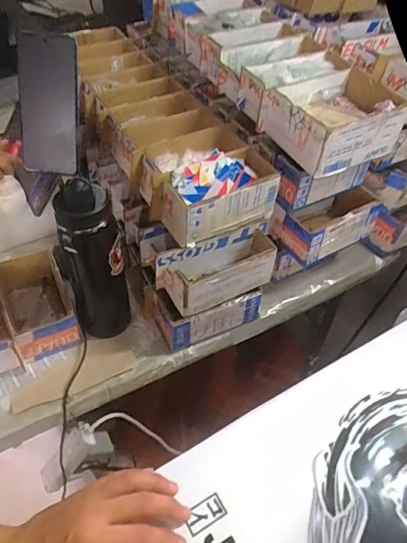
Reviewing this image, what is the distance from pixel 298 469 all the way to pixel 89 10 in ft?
6.286

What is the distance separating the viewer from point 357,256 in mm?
827

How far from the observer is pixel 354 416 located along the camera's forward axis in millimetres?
485

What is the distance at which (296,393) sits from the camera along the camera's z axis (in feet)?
1.632

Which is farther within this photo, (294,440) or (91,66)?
(91,66)

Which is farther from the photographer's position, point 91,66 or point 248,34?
point 91,66

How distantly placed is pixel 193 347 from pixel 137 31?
2.230ft

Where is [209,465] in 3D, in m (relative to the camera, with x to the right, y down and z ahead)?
(0.006, 0.196, 0.445)

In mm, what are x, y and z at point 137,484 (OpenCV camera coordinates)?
(-60, 196, 405)

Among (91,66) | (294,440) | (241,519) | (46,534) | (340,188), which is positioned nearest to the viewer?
(46,534)

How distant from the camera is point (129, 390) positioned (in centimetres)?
67.6

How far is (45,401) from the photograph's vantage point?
24.95 inches

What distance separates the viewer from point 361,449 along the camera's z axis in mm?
461

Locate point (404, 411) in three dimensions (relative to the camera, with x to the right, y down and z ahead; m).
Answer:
(0.226, 0.157, 0.491)

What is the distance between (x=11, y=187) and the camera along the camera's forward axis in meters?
0.770

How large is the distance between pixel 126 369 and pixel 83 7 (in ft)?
5.396

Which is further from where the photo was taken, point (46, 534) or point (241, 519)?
point (241, 519)

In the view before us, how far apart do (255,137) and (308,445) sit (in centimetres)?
45.6

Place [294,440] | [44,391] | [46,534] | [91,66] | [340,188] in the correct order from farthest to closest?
[91,66]
[340,188]
[44,391]
[294,440]
[46,534]

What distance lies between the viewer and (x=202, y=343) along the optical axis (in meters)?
0.699

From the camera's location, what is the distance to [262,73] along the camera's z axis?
661mm

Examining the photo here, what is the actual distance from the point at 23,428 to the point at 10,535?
0.802 feet

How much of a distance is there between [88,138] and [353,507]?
0.712 metres
